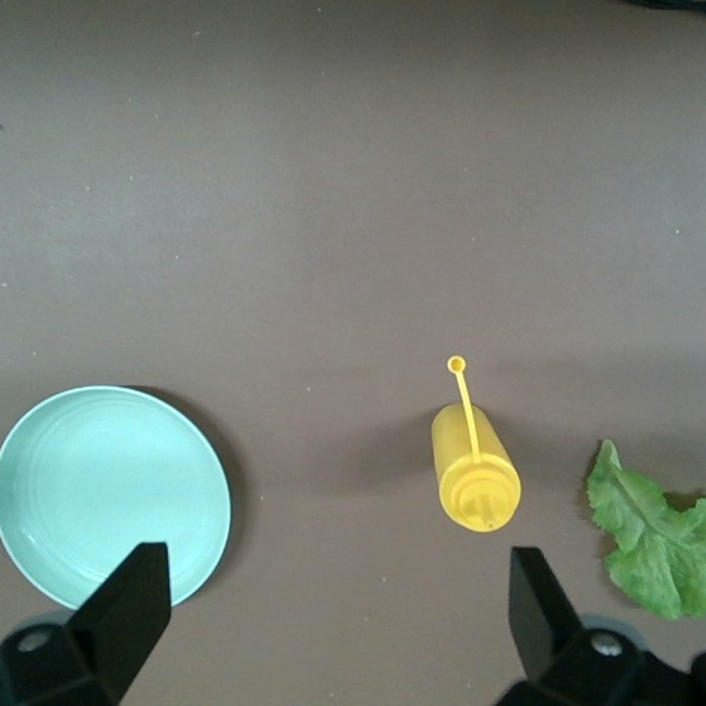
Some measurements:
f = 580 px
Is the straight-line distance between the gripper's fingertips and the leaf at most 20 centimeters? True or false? false
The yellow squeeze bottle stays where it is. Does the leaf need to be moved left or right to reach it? left
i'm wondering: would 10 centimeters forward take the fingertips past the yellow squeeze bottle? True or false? false
